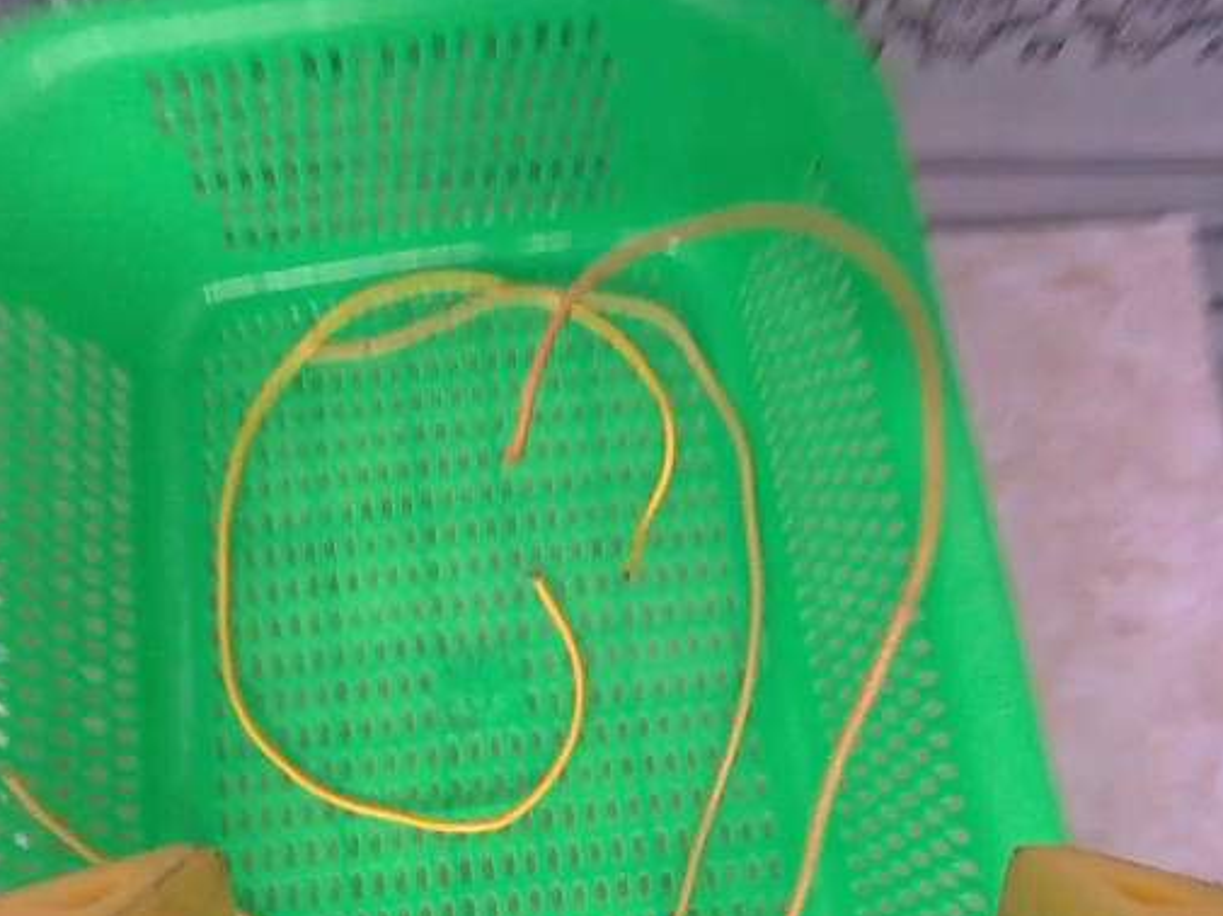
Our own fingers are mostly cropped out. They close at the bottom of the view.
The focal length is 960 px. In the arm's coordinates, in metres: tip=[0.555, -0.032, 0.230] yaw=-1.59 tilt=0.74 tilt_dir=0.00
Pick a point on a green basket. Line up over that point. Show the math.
Green basket: pixel (107, 219)
Spot straight below the gripper: (627, 840)
Offset right in the picture ≈ -0.153 m
Offset up in the picture ≈ 0.179 m
Picture right, in the arm's axes = (cos(yaw), sin(yaw)) = (cos(-1.59), sin(-1.59)) = (-0.019, -1.000)
Picture up, in the arm's axes = (-sin(yaw), cos(yaw)) = (1.000, -0.019)
Move = offset right · picture right + offset up · picture up = -0.153 · (-0.019, -1.000) + 0.179 · (1.000, -0.019) = (0.182, 0.150) m
Target = tip + move = (0.555, -0.032) + (0.182, 0.150) = (0.737, 0.118) m
Distance to move = √(0.182² + 0.150²) = 0.236 m
Lined up to begin with (within 0.02 m)? 0.236 ≥ 0.02, so no
